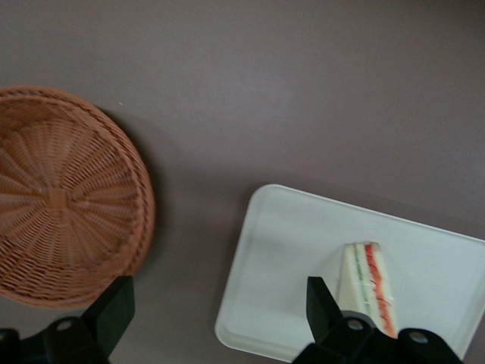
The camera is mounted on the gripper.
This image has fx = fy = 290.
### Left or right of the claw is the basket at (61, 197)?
left

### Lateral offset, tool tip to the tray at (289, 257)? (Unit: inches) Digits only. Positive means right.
+3.1

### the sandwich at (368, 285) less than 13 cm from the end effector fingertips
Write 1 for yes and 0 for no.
0

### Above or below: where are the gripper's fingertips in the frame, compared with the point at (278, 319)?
above

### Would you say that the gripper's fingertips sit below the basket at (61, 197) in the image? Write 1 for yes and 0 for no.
1

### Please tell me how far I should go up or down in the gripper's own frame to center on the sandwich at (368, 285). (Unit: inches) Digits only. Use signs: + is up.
-4.7

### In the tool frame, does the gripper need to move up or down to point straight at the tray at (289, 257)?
down

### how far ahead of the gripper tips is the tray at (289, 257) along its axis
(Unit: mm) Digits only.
255

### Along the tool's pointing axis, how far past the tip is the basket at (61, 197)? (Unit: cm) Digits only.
25.5

